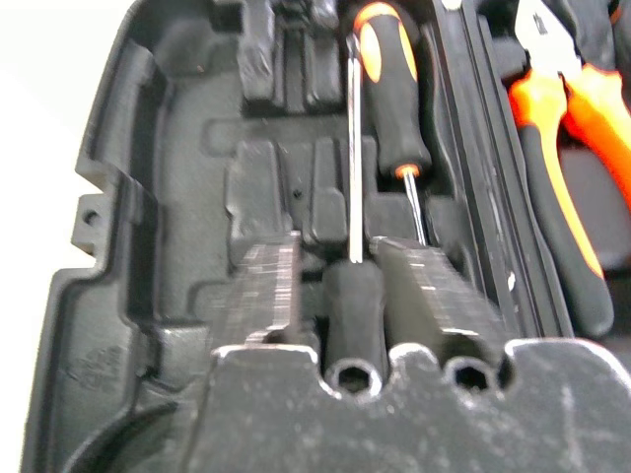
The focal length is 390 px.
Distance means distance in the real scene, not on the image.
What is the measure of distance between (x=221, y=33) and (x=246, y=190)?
0.323ft

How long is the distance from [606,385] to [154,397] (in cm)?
11.9

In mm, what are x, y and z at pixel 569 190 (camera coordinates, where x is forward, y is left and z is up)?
(143, -95, 17)

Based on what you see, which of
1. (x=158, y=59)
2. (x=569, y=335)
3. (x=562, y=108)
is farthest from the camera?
(x=158, y=59)

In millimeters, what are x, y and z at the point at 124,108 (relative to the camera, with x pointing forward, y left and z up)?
(154, 74, 51)

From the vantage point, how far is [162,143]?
6.64 inches

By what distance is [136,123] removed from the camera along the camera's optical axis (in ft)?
0.51

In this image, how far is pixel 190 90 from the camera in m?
0.18

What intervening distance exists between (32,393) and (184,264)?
61 millimetres

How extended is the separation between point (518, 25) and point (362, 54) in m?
0.07

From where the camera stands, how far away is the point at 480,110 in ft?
0.49

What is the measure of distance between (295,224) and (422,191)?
49 millimetres

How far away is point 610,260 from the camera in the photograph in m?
0.14

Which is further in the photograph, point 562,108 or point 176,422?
point 562,108

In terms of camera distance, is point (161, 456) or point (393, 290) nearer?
point (393, 290)

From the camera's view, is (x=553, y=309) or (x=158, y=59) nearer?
(x=553, y=309)

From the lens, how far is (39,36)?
0.20m

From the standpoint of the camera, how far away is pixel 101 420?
11.4cm

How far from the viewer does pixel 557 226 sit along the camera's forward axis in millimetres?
130

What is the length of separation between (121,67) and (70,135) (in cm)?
4.6

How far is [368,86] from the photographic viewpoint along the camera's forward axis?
16.1 centimetres

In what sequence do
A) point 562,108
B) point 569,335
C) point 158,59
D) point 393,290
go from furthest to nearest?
point 158,59 → point 562,108 → point 569,335 → point 393,290

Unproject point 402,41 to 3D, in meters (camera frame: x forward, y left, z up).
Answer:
(0.165, -0.038, 0.083)
